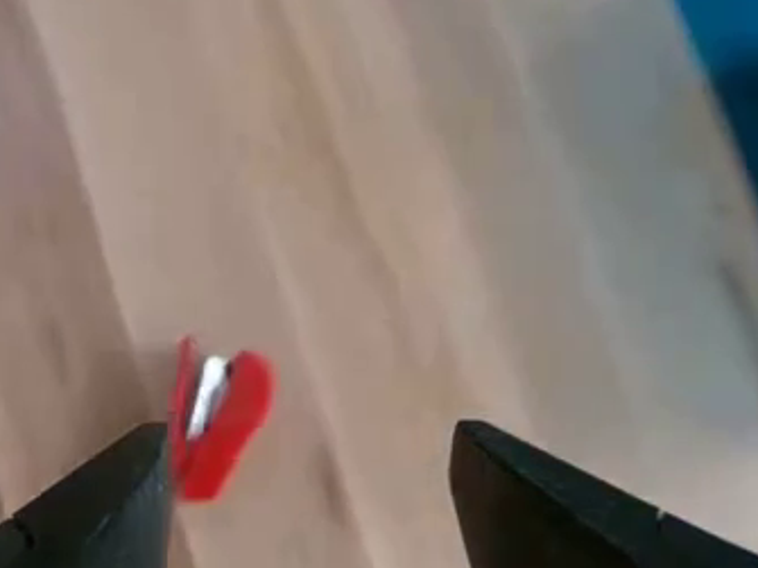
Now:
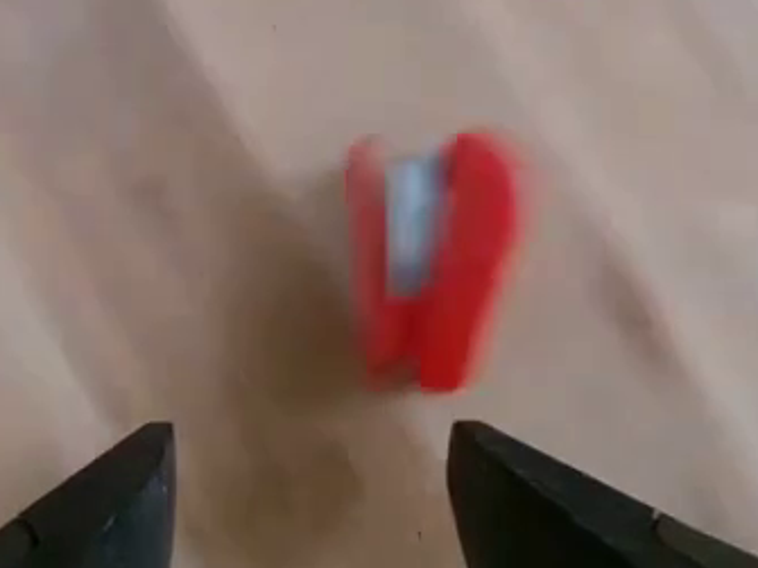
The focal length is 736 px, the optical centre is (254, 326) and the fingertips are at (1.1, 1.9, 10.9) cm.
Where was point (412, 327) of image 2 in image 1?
[190, 461]
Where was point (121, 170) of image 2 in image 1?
[35, 309]
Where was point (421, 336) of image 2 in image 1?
[194, 467]
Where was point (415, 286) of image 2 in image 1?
[199, 435]
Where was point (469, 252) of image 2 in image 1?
[233, 422]
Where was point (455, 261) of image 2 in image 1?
[222, 426]
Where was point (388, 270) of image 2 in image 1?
[190, 420]
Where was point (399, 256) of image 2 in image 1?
[196, 414]
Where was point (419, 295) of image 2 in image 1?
[200, 441]
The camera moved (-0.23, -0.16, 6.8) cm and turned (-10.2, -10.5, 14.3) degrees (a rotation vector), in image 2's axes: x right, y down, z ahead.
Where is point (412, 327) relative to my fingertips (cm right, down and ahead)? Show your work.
In image 1: (190, 461)
Lens distortion: small
With the camera's turn undone = (190, 461) rotated by (10.2, 10.5, -14.3) degrees = (343, 324)
Shift in x = 343 - 412 = -69 px
Pixels from centre = 343 - 254 = 89 px
Depth = (focal length * move right - pixels from centre * move ahead) / shift = (736 * (-0.23) - 89 * 6.8) / (-69) = (-169.28 - 605.2) / (-69) = -774.48 / (-69) = 11.2 cm
Right of the camera = (x - centre x) * depth / focal length = (412 - 254) * 11.2 / 736 = 2.4 cm
Down from the camera = (y - centre y) * depth / focal length = (327 - 326) * 11.2 / 736 = 0.0 cm
Offset = (right, down, depth) - fingertips = (2.4, 0.0, 11.2) - (1.1, 1.9, 10.9) = (1.3, -1.9, 0.3) cm
Would the fingertips close on that exact spot? maybe
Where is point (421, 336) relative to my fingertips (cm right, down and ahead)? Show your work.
In image 1: (194, 467)
Lens distortion: small
With the camera's turn undone = (194, 467) rotated by (10.2, 10.5, -14.3) degrees = (348, 329)
Shift in x = 348 - 421 = -73 px
Pixels from centre = 348 - 254 = 94 px
Depth = (focal length * move right - pixels from centre * move ahead) / shift = (736 * (-0.23) - 94 * 6.8) / (-73) = (-169.28 - 639.2) / (-73) = -808.48 / (-73) = 11.1 cm
Right of the camera = (x - centre x) * depth / focal length = (421 - 254) * 11.1 / 736 = 2.5 cm
Down from the camera = (y - centre y) * depth / focal length = (336 - 326) * 11.1 / 736 = 0.2 cm
Offset = (right, down, depth) - fingertips = (2.5, 0.2, 11.1) - (1.1, 1.9, 10.9) = (1.4, -1.7, 0.2) cm
Would the fingertips close on that exact spot? maybe
